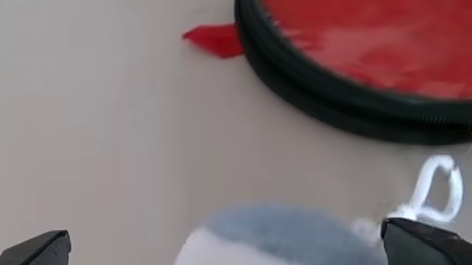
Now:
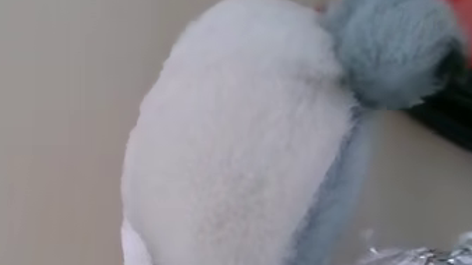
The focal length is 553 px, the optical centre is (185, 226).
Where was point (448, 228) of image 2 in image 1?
[295, 153]
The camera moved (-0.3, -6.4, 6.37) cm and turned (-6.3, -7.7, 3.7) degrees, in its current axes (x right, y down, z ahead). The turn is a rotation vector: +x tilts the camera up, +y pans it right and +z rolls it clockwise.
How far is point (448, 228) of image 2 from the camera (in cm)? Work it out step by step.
Match in image 1: (295, 153)
Lens distortion: small
Corrected for the turn = (295, 153) rotated by (6.3, 7.7, -3.7) degrees = (371, 76)
Shift in y = 76 - 228 = -152 px
Pixels from centre = 76 - 226 = -150 px
Depth = (focal length * move down - pixels from centre * move ahead) / shift = (553 * (-6.4) - (-150) * 6.37) / (-152) = (-3539.2 - (-955.5)) / (-152) = -2583.7 / (-152) = 17.0 cm
